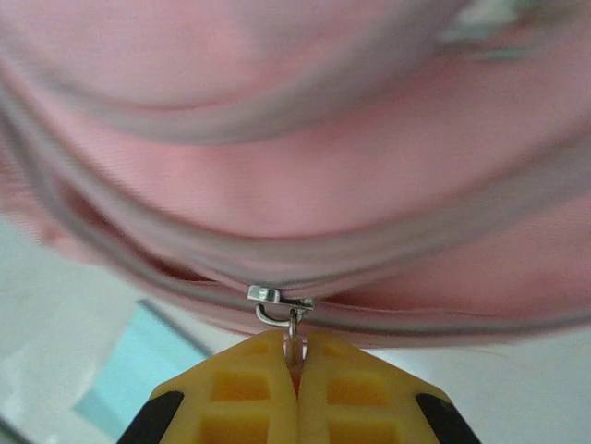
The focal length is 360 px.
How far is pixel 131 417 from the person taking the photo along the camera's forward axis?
0.21 meters

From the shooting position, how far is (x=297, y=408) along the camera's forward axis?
6.0 cm

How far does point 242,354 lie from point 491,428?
0.13 metres

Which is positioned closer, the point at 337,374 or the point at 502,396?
the point at 337,374

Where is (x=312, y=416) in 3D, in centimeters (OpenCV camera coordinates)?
(0.3, 3.1, 5.8)

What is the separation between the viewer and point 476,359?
144mm

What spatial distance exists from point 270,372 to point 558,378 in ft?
0.41

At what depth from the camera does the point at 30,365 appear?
0.781ft

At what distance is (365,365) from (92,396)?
0.22 m

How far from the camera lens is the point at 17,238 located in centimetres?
22.0

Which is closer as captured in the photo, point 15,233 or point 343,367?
point 343,367

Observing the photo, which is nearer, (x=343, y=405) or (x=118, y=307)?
(x=343, y=405)

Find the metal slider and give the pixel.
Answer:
[277, 298]

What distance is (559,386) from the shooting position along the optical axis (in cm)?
13.6

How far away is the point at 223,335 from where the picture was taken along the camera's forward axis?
0.18 metres

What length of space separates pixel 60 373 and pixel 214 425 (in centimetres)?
22.7

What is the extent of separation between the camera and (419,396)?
0.205 ft

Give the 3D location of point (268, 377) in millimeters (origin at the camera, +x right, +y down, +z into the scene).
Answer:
(-5, 30, 70)
